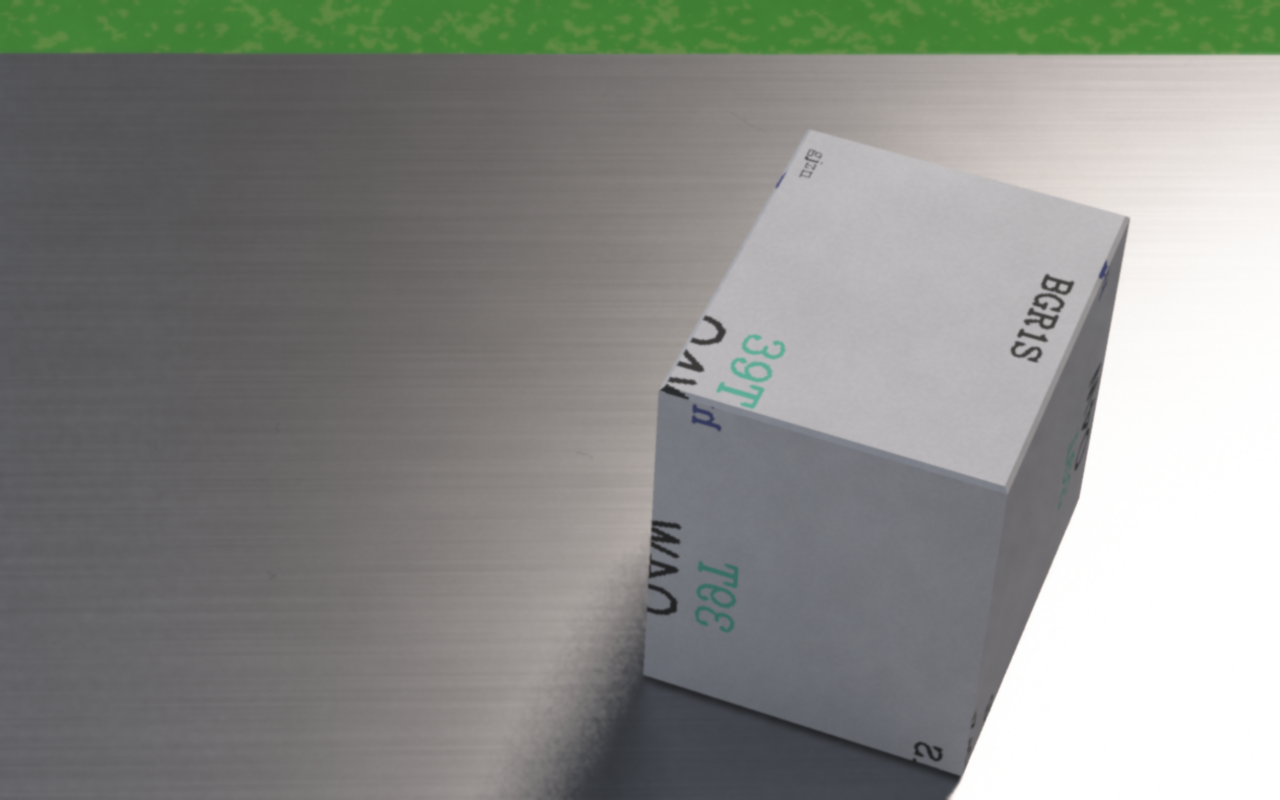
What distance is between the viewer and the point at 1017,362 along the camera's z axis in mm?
549

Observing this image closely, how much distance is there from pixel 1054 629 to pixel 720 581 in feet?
0.235

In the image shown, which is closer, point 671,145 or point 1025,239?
point 1025,239

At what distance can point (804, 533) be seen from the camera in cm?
55.2

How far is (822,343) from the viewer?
21.70 inches

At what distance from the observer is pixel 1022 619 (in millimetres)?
594

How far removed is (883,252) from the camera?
568 millimetres

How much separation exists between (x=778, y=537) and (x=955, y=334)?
0.045 meters

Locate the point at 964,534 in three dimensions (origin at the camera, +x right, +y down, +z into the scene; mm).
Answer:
(52, 22, 538)

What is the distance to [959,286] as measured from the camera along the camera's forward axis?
1.845 ft

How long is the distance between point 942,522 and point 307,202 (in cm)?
19.4

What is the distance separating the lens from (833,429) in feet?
1.760

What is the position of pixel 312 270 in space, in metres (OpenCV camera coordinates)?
(-0.065, -0.026, 0.666)

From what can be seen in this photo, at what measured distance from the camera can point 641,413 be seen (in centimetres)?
64.0

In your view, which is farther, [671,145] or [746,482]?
[671,145]

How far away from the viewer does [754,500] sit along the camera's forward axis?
55.1 cm

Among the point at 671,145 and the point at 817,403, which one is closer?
the point at 817,403

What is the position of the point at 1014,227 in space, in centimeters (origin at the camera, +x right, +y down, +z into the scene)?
(6.4, -3.0, 57.4)

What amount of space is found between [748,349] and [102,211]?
182 millimetres

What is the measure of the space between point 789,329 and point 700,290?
11.3 cm

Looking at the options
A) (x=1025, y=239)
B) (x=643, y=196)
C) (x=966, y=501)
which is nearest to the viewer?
(x=966, y=501)

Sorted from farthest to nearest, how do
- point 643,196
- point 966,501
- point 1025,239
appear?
point 643,196 → point 1025,239 → point 966,501
